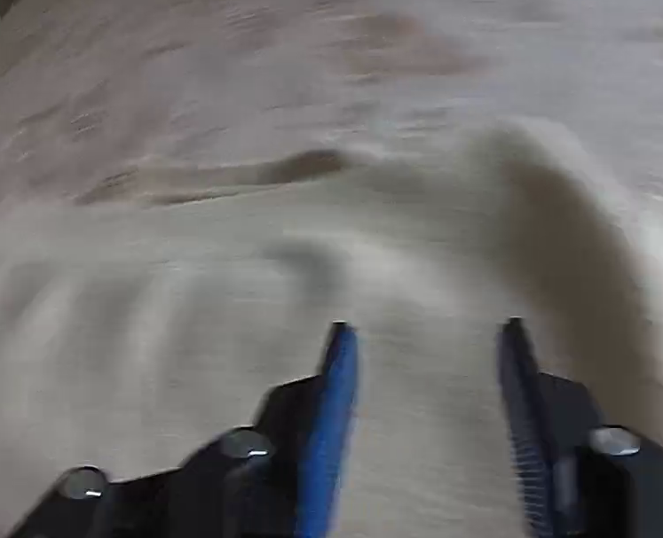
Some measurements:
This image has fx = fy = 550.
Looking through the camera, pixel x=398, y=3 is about 45.2 cm away.
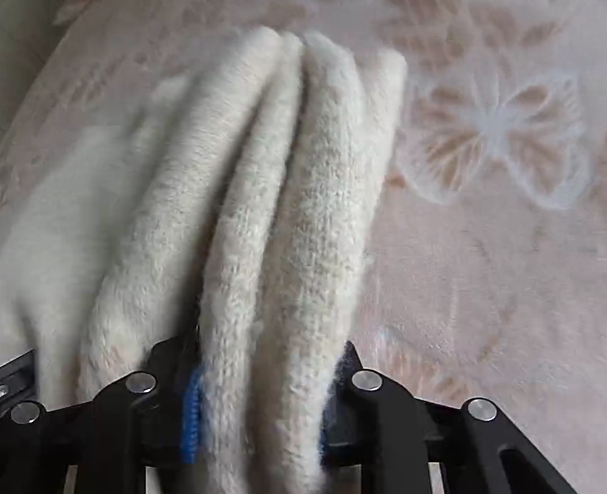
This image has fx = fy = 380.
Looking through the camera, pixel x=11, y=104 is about 102.0 cm away.
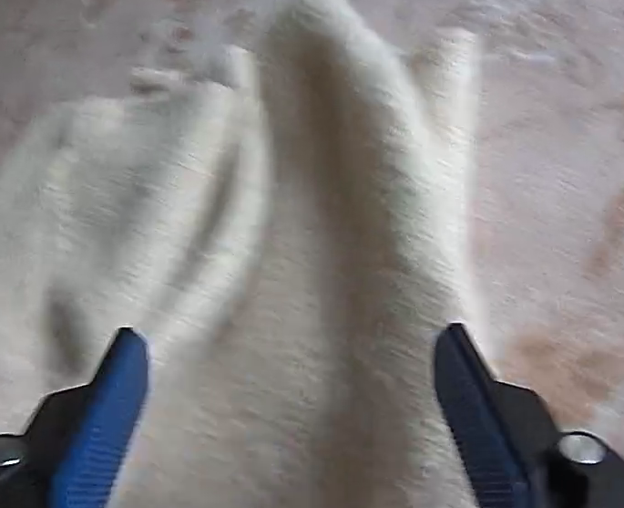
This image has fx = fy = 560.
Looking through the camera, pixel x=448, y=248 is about 18.0 cm away.
